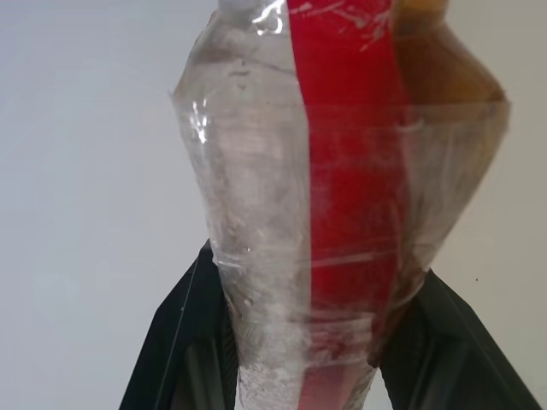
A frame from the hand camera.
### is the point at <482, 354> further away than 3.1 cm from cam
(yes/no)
yes

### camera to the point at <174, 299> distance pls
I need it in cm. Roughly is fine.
7

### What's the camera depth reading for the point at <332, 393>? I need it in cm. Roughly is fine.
7

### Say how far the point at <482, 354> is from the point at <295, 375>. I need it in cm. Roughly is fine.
4

